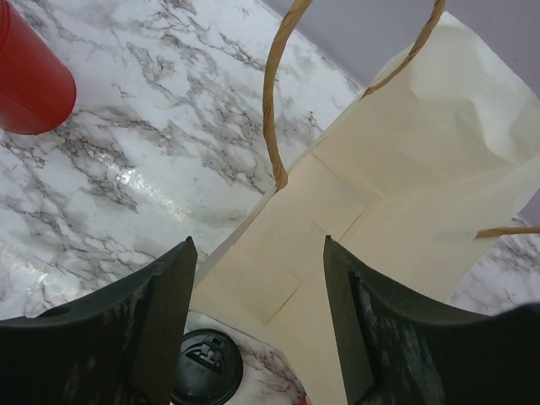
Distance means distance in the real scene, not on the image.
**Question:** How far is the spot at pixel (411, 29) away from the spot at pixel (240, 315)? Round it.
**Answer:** about 39 cm

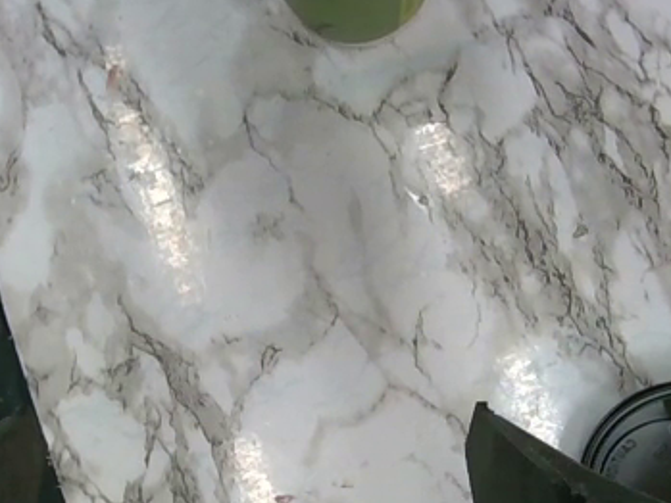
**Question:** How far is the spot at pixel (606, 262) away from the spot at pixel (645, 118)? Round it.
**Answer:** about 6 cm

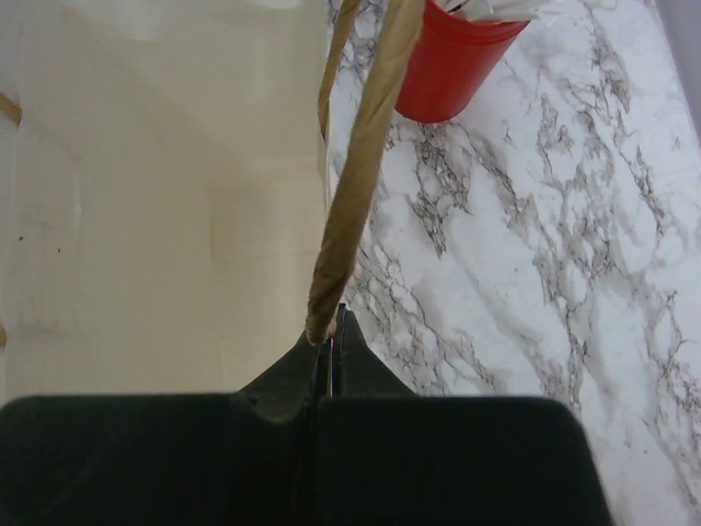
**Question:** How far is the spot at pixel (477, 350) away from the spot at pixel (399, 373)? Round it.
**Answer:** about 8 cm

